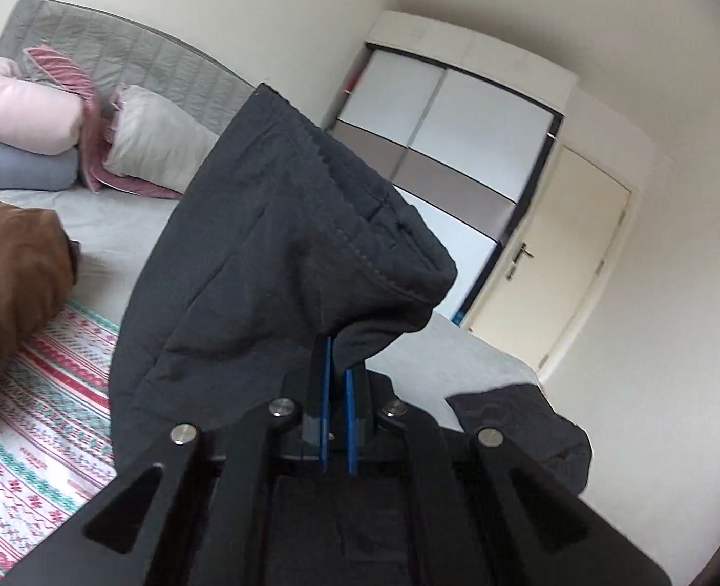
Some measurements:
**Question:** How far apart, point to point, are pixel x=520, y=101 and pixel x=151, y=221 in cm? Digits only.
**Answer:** 247

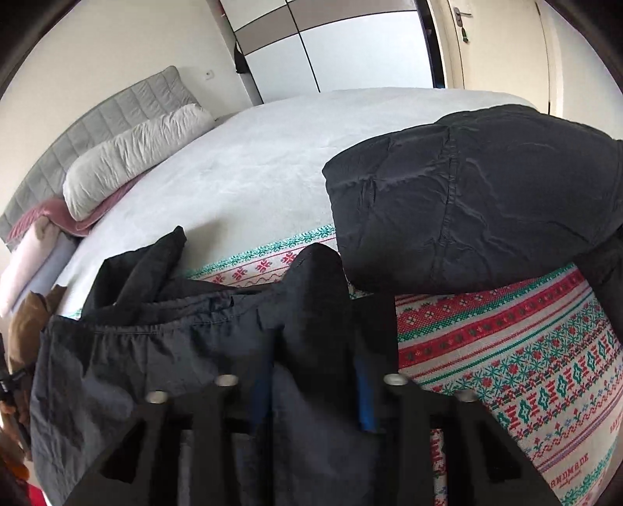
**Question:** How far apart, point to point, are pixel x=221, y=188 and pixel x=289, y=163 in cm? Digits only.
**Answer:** 14

